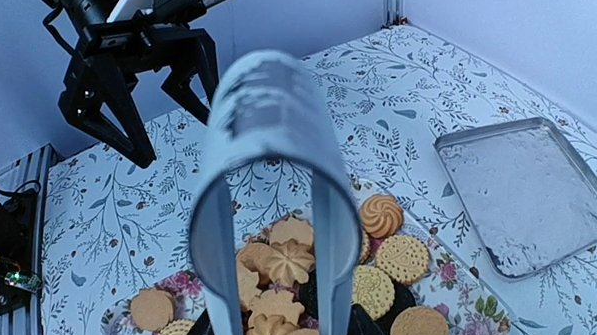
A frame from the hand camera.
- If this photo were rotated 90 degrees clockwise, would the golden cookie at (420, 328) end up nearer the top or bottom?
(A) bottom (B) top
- (A)
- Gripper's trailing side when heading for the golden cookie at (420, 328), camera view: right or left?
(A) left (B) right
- (A)
